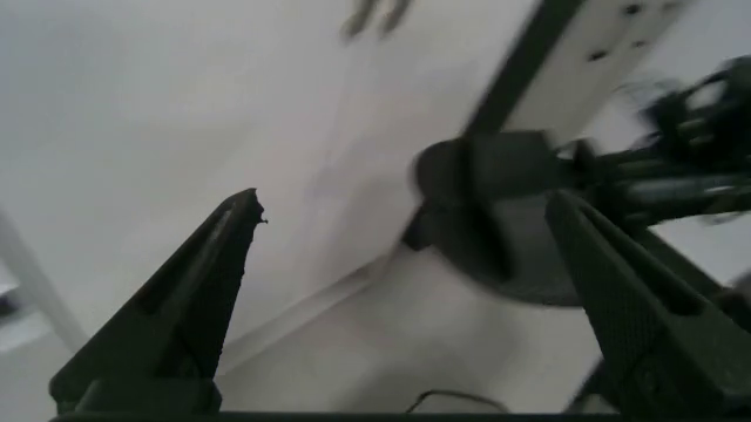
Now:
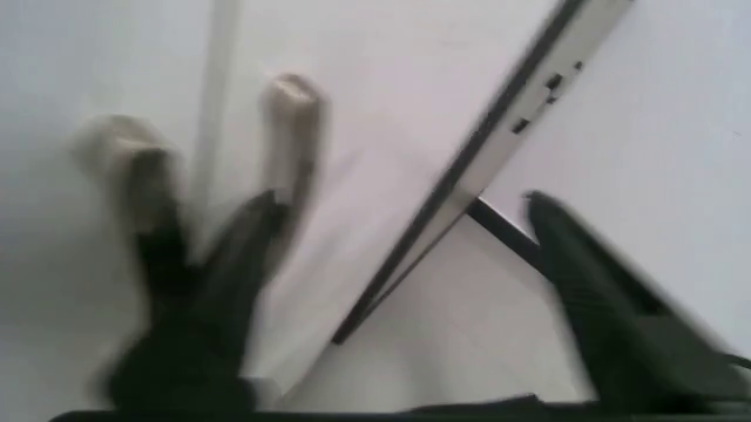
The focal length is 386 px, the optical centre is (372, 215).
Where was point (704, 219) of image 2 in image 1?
out of view
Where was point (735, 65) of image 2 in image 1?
out of view
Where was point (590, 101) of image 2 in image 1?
[713, 25]
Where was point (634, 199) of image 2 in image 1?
out of view
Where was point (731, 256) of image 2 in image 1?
out of view
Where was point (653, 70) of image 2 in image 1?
out of view
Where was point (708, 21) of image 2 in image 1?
out of view
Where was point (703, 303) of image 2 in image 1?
out of view
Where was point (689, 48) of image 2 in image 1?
out of view
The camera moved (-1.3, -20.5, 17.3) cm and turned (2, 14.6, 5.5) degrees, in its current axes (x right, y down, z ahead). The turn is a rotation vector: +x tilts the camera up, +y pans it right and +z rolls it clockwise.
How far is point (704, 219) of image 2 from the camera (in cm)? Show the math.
In image 1: out of view, so can't triangulate
Estimated depth ≈ 89.6 cm
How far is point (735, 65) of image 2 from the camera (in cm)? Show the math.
In image 1: out of view, so can't triangulate
Estimated depth ≈ 77.3 cm
